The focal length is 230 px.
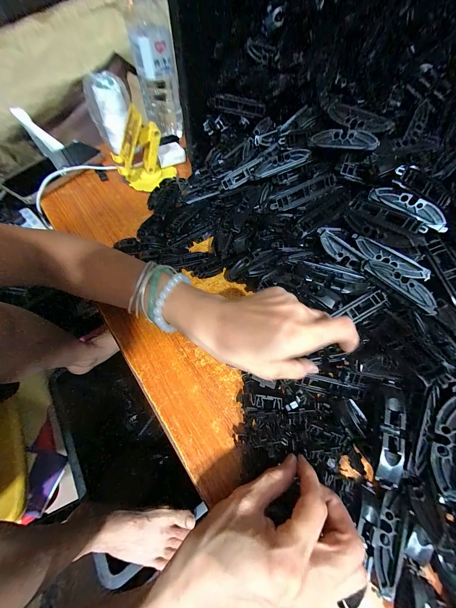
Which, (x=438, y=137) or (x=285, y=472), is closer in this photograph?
(x=285, y=472)

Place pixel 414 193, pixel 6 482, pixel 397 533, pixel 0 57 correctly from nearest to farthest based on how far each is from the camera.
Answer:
pixel 397 533 < pixel 414 193 < pixel 6 482 < pixel 0 57

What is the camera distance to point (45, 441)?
18.37 inches

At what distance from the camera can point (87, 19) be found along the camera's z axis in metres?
0.629

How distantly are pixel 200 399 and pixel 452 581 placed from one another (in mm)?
230

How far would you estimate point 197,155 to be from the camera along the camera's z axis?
387mm

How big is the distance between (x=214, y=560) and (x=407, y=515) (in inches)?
6.37

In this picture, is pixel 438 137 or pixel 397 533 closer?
pixel 397 533

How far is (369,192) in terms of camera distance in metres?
0.251

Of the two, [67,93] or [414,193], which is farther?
[67,93]

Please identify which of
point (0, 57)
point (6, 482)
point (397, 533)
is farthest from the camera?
point (0, 57)

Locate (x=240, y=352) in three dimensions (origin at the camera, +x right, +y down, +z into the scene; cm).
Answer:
(0.9, 3.8, 17.6)

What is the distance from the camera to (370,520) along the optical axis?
180mm

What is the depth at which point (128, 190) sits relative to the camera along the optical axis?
408 mm

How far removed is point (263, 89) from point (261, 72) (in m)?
0.021

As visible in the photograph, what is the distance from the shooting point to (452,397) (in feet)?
0.608

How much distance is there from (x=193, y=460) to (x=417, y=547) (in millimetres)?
187

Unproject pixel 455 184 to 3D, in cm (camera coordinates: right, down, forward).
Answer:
(24.7, -12.9, 24.6)

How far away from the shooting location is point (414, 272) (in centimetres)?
22.9

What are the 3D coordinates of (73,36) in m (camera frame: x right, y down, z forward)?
(-0.405, -0.703, 0.594)

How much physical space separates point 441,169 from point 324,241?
0.498 ft

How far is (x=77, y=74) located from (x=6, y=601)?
3.189 feet

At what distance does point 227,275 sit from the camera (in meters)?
0.308
